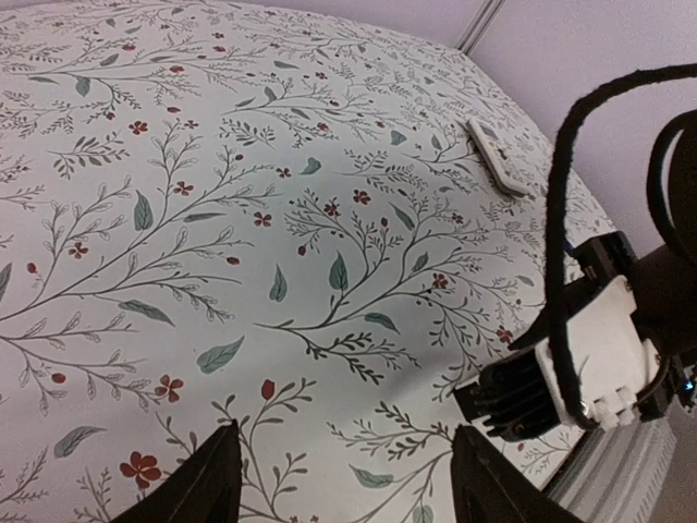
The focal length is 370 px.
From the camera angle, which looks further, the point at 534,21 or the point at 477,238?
the point at 534,21

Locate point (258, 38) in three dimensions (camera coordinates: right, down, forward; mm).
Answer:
(-114, -283, 418)

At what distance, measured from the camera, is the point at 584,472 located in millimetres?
238

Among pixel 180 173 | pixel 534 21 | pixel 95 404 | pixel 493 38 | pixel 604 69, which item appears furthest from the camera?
pixel 493 38

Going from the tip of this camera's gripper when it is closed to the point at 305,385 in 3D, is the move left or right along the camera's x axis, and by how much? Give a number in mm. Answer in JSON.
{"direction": "left", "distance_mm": 24}

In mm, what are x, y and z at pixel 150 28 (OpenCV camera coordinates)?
(-237, -276, 350)

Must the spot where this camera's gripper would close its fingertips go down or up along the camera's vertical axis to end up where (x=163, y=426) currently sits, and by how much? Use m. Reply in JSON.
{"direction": "down", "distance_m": 0.034}

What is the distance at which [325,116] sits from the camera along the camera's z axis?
0.364 metres

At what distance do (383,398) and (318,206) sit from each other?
0.150 meters

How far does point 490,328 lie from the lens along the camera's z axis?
0.286 m

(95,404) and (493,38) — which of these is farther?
(493,38)

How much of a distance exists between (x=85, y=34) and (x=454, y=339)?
1.638ft

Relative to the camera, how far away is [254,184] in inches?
10.78

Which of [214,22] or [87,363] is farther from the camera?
[214,22]

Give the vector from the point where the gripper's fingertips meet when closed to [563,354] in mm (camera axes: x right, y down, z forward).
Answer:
(66, -22, 4)

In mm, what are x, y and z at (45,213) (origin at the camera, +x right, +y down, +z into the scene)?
(-198, -29, 188)

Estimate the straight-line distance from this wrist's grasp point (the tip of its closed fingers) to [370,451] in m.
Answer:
0.118

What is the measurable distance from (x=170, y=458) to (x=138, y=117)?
0.856 ft

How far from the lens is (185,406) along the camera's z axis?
0.170 metres

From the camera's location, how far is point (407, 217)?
322 mm

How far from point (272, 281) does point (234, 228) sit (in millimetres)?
47

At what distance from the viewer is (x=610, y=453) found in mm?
260

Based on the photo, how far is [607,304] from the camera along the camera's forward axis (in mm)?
137

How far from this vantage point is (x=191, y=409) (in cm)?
17.0

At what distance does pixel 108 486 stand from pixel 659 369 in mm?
263

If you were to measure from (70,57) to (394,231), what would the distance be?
0.377 meters

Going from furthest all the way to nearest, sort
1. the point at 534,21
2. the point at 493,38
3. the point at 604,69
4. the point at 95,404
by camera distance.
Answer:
the point at 493,38
the point at 534,21
the point at 604,69
the point at 95,404
